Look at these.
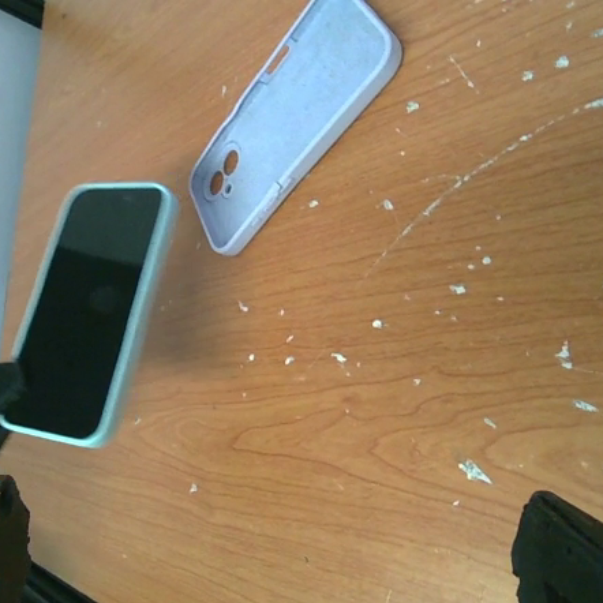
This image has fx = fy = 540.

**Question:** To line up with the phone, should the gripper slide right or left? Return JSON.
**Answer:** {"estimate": "left"}

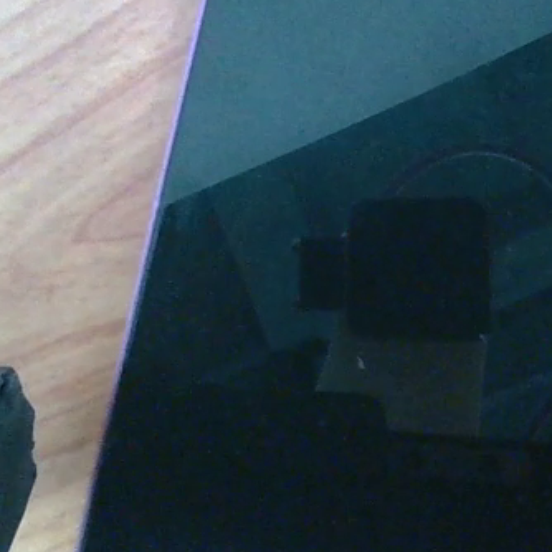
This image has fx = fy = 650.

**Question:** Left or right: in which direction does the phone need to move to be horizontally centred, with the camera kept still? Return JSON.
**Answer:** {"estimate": "left"}

